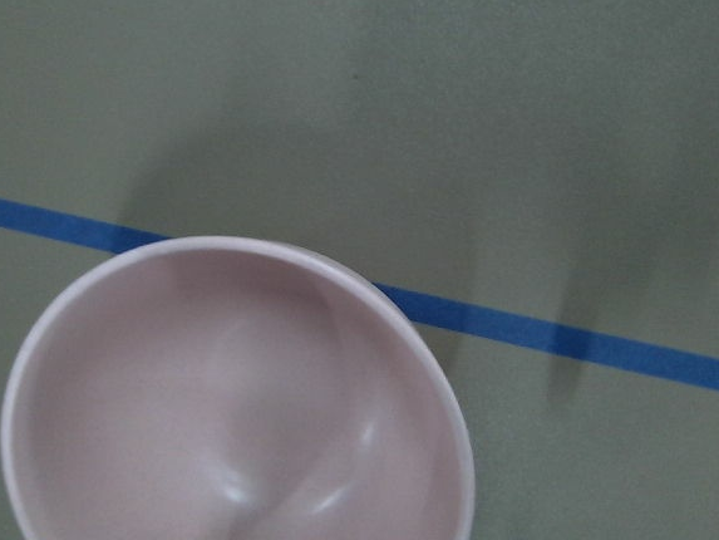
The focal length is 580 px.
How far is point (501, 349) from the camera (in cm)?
19.0
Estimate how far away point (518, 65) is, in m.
0.175
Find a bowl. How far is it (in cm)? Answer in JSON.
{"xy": [215, 388], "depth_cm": 19.5}
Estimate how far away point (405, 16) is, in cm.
17.7
